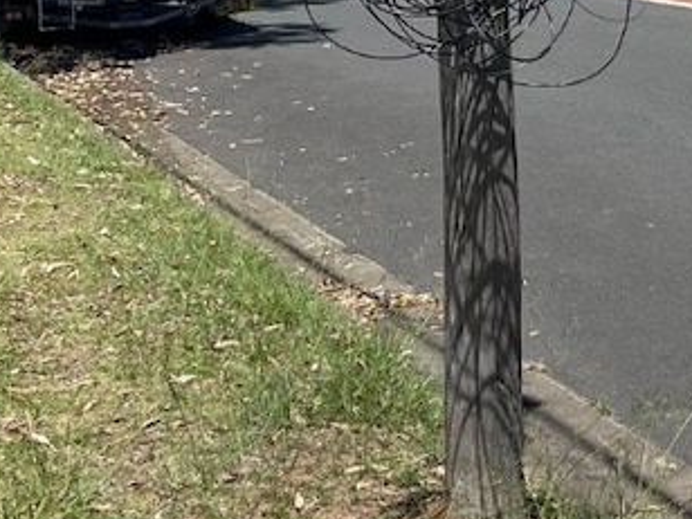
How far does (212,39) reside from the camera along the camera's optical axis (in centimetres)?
1703

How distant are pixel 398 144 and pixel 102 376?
5.34 m

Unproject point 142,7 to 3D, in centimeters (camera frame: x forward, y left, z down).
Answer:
(1622, 173, -216)

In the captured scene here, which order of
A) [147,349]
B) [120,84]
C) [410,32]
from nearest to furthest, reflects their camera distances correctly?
[410,32], [147,349], [120,84]

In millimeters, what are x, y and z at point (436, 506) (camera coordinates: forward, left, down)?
(5048, -246, 662)

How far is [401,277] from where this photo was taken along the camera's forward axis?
8166 mm

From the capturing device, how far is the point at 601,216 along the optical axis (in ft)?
29.9

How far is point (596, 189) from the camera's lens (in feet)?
31.9

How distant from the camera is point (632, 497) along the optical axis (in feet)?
17.6

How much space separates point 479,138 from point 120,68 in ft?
36.2

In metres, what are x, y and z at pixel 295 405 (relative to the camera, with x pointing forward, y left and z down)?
(5.89, 0.15, 0.45)

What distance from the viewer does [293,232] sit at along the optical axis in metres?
8.88

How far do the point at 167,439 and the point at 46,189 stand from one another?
12.2 feet

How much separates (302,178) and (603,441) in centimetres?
487

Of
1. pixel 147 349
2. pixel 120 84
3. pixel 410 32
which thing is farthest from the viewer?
pixel 120 84

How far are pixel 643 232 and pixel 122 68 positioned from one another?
24.9ft

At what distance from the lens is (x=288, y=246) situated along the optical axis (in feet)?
28.3

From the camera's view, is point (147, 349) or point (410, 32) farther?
point (147, 349)

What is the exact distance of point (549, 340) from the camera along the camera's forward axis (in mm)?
7170

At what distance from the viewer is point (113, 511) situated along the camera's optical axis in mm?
5127

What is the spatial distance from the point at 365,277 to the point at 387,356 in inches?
63.0
